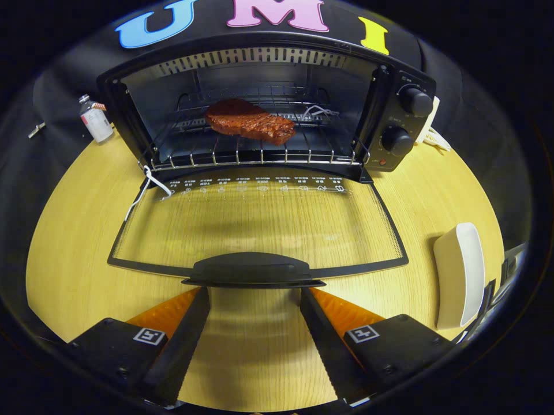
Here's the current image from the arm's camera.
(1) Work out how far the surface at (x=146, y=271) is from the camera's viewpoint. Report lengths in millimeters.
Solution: ~148 mm
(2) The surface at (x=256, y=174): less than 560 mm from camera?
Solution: Yes
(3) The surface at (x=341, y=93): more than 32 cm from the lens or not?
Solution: No
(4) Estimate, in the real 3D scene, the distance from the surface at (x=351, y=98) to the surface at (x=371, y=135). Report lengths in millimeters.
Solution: ~58 mm
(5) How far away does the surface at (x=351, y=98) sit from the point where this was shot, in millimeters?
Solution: ~172 mm
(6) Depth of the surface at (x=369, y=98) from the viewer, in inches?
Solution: ~5.4 in
